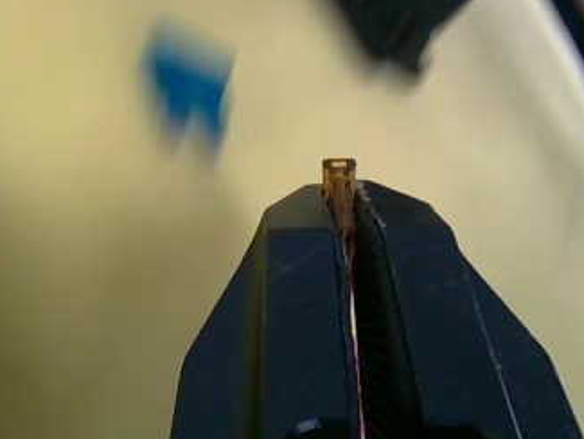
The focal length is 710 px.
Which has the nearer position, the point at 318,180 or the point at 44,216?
the point at 44,216

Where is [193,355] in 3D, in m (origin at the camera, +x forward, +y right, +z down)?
(0.069, -0.009, 0.013)

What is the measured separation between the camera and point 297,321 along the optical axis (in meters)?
0.068

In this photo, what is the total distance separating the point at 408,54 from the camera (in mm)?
222

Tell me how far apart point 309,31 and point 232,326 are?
162 mm

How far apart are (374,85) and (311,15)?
3.3cm

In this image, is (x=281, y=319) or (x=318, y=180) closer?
(x=281, y=319)

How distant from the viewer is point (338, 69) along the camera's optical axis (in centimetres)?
22.1

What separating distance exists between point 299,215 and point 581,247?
27.7 cm

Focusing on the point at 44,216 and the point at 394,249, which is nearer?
the point at 394,249

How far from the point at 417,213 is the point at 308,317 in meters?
0.024

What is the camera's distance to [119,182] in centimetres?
12.6

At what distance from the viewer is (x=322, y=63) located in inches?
8.46

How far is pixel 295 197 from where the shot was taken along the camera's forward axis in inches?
3.73

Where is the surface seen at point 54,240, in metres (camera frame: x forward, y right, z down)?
(0.110, -0.037, 0.003)

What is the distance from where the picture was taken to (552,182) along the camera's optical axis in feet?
1.099

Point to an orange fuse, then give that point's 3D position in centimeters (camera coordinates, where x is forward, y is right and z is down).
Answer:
(340, 173), at (10.3, 0.7, -0.7)

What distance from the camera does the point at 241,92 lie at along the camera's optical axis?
0.164 m
